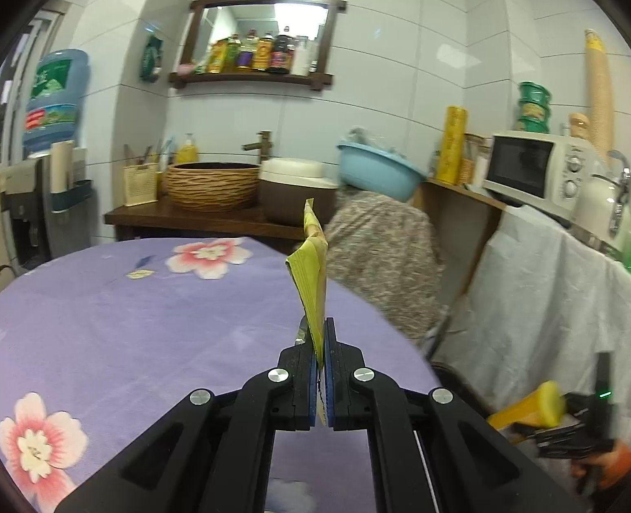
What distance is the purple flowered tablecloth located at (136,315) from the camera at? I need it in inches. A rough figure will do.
11 inches

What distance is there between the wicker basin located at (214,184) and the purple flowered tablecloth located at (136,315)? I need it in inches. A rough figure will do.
21 inches

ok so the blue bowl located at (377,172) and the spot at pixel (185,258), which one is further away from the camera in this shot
the blue bowl located at (377,172)

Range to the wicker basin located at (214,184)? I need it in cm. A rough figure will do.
71 centimeters

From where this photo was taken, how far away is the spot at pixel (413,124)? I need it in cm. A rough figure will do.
104 centimeters

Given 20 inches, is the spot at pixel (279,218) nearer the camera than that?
no

